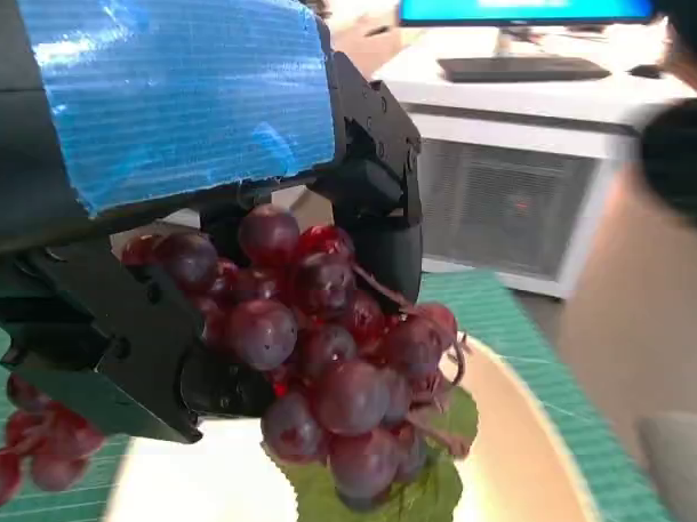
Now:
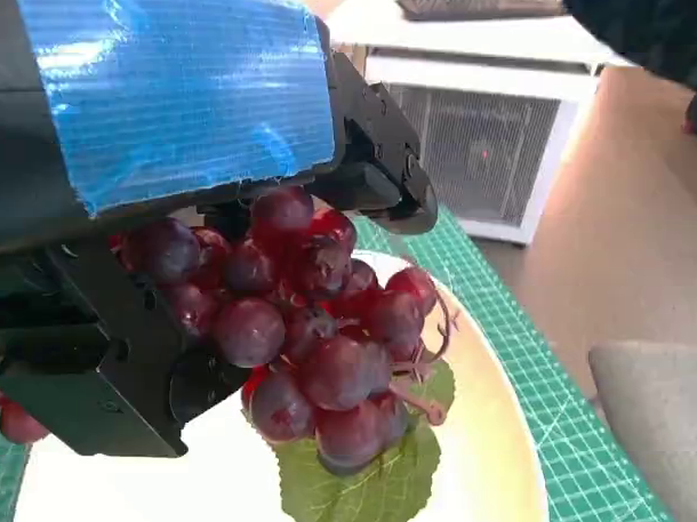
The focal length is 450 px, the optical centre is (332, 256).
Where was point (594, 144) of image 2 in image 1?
[632, 198]
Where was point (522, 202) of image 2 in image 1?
[559, 256]
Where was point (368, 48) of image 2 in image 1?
[406, 106]
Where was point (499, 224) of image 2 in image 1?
[536, 277]
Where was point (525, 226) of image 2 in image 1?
[562, 280]
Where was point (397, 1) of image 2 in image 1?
[438, 61]
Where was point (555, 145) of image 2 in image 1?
[593, 201]
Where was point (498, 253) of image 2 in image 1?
[537, 308]
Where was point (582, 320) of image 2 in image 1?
[624, 382]
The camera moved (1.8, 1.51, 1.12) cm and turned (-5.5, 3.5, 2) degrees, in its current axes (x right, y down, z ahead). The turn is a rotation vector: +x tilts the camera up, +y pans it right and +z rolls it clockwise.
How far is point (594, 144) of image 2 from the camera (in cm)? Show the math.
In image 1: (632, 198)
Lens distortion: small
Without the rotation = (632, 198) rotated by (5.5, -3.5, -2) degrees = (596, 147)
Shift in y = 147 - 144 = 3 px, too small to triangulate
Estimated depth: about 239.4 cm
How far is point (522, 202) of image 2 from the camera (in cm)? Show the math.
In image 1: (559, 256)
Lens distortion: small
Without the rotation = (559, 256) rotated by (5.5, -3.5, -2) degrees = (526, 206)
Shift in x = 526 - 522 = 4 px, too small to triangulate
Estimated depth: about 160.4 cm
